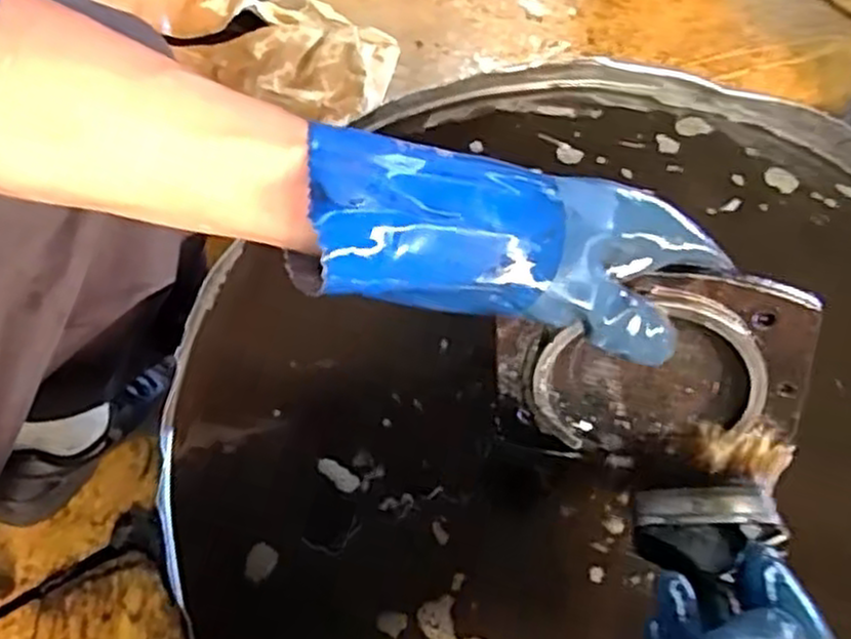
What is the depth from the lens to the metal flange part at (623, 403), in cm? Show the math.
Edges: (494, 367), (819, 340)
Real size across the view ≈ 17.6 cm
Apparent size = √((819 - 494)² + (367 - 340)²) = 326 px
Focal length ≈ 780 px
Depth = focal length × real size / apparent size = 780 × 17.6 / 326 = 42.1 cm
